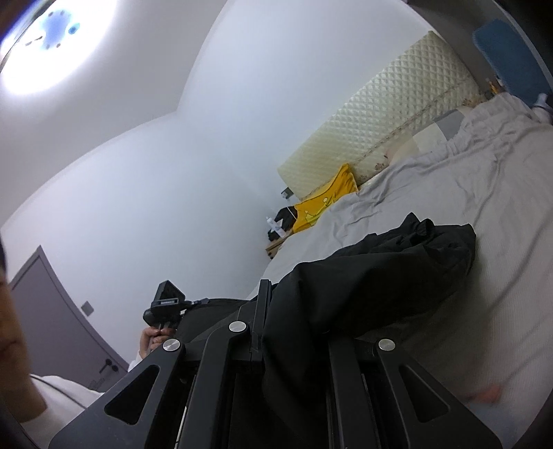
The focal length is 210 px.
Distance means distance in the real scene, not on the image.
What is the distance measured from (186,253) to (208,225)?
0.338 meters

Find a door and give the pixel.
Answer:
(52, 311)

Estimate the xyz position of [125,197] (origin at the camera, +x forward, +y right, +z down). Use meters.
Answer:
(1.433, -1.251, -0.282)

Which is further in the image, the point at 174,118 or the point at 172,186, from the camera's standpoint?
the point at 174,118

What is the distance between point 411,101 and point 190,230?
6.317 ft

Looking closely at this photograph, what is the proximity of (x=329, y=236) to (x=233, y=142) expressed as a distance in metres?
1.564

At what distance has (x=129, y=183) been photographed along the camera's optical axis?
1.484 meters

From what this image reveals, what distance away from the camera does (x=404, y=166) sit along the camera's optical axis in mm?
808

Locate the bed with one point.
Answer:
(484, 311)

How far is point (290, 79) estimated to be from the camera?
53.50 inches

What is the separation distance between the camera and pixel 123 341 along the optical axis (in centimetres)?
102.8

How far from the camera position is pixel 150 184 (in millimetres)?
1612

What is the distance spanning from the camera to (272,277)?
124.6 centimetres

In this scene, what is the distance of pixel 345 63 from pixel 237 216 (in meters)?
1.650

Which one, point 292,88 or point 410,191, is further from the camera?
point 292,88

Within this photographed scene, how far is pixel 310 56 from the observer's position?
3.789 ft

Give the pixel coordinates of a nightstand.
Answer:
(276, 241)

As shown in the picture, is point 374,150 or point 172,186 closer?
point 374,150

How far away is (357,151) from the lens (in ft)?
4.491

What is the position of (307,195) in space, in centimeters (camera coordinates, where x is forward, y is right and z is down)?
(183.8, 28.4, -31.0)
